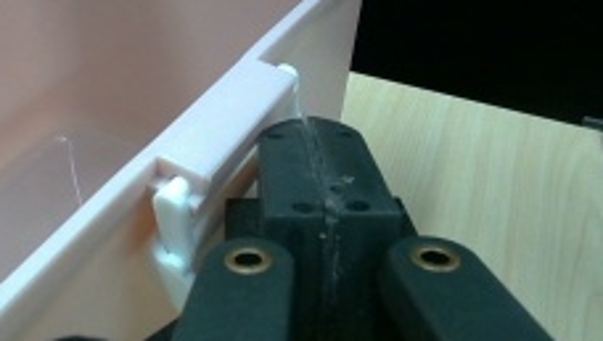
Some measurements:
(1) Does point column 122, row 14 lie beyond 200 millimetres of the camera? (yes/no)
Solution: Yes.
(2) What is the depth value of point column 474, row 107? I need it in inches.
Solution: Point column 474, row 107 sits about 13.2 inches away.
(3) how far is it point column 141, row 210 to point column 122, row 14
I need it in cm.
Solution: That's roughly 18.3 centimetres.
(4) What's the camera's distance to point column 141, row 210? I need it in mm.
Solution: I'd say 76 millimetres.
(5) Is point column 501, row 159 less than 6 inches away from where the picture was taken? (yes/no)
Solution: No.
